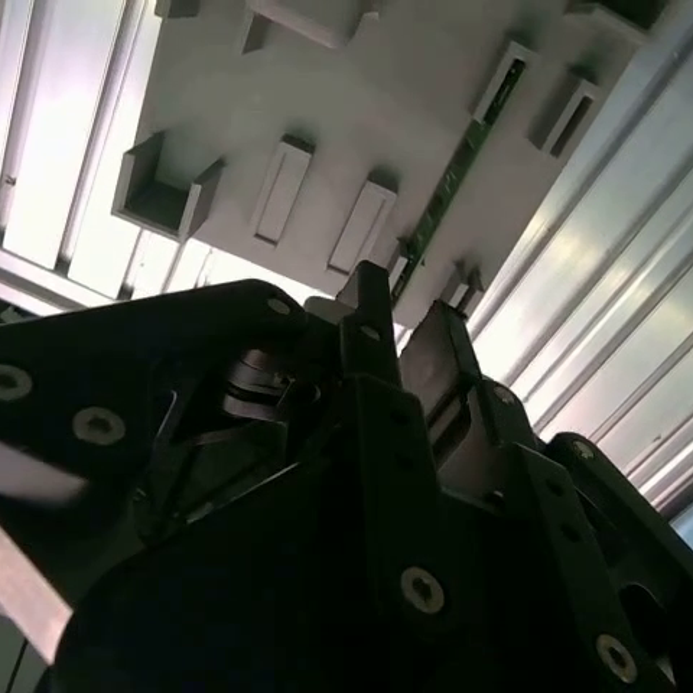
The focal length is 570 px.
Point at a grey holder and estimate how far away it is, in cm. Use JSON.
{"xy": [169, 210], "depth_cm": 29.2}
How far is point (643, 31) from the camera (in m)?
0.227
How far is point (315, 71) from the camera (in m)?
0.272
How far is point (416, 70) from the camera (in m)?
0.270
